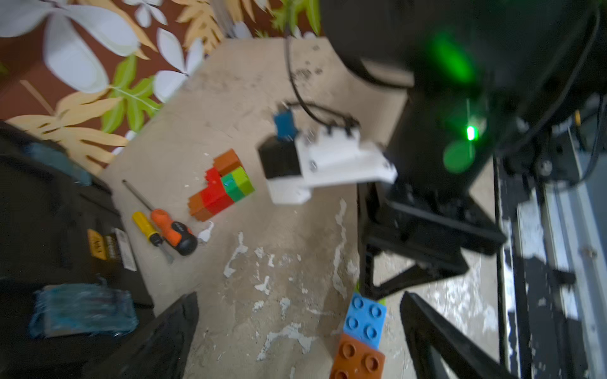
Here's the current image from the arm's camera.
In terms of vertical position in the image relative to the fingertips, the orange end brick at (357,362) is further down.
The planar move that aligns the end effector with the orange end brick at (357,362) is 4.2 centimetres right and 9.4 centimetres down.
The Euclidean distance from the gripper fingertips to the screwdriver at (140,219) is 37.3 centimetres.
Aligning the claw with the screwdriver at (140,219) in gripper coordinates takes 26.8 centimetres left and 11.8 centimetres down.
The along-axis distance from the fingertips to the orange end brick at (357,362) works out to 2.4 centimetres.
